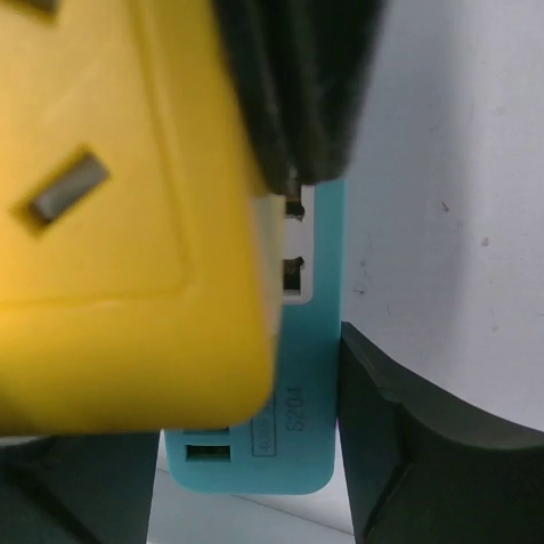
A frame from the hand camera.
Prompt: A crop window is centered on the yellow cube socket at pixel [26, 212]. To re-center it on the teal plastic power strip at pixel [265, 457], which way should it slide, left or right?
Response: Right.

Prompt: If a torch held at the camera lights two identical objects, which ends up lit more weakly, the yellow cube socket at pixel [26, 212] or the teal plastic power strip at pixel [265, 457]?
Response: The teal plastic power strip.

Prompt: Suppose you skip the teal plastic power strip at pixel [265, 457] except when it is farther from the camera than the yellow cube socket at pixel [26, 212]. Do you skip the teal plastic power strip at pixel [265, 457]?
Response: No.

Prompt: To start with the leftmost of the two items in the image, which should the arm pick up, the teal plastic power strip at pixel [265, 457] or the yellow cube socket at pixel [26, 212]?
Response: The yellow cube socket.

